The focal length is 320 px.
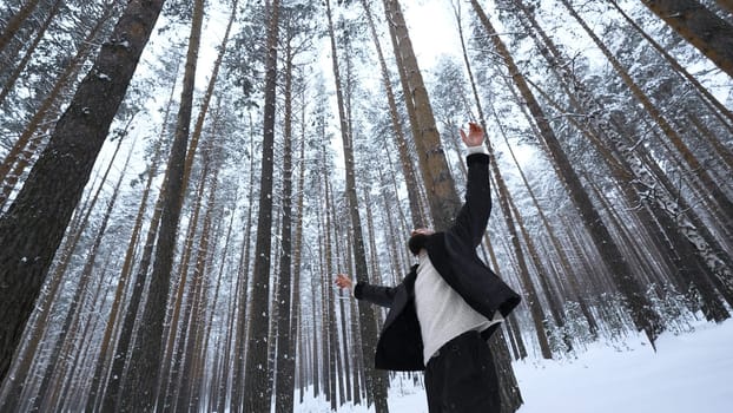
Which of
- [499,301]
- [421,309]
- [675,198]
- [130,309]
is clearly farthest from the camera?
[130,309]

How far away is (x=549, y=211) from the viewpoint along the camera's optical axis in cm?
3500

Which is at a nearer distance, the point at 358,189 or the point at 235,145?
the point at 235,145

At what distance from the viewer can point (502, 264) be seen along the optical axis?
135 feet

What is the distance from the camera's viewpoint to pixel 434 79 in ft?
58.4

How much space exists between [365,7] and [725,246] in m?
33.2

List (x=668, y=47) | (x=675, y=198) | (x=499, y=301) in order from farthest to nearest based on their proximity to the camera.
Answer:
1. (x=668, y=47)
2. (x=675, y=198)
3. (x=499, y=301)

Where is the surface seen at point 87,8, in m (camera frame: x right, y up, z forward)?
(-9.77, 6.92, 11.37)

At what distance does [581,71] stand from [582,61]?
46cm

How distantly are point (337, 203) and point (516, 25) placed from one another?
13625mm

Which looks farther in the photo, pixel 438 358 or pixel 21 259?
pixel 21 259

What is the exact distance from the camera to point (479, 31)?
40.8ft

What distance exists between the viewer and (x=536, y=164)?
1495 inches

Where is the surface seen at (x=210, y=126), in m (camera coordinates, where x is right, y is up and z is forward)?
(-7.13, 3.63, 14.80)

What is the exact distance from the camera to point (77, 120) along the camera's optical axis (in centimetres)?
322

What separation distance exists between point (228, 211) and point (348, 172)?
10686 mm

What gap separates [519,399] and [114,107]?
21.7 feet

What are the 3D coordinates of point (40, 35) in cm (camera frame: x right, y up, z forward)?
(-1032, 539, 1027)

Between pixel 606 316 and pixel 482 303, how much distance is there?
16.6 metres

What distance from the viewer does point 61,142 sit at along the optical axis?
3053 mm

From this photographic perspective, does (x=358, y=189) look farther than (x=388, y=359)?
Yes

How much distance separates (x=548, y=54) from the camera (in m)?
8.95

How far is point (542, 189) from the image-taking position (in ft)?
109
